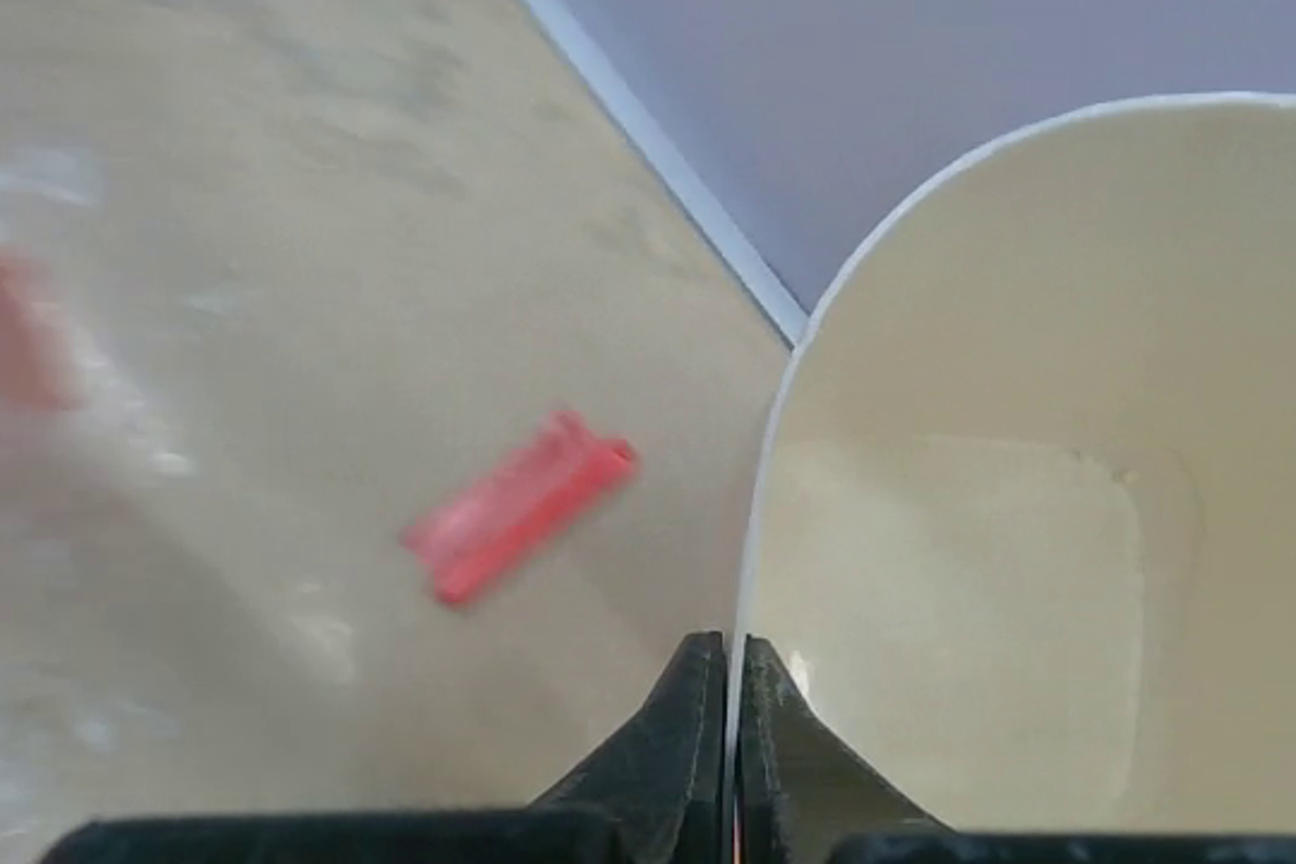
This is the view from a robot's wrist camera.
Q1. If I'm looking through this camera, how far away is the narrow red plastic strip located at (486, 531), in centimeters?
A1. 47.8

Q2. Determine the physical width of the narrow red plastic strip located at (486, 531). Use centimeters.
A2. 4.4

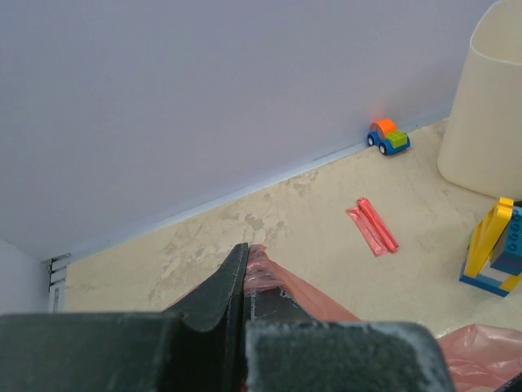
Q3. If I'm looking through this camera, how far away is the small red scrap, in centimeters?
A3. 58.6

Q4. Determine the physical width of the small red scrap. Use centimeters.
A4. 4.5

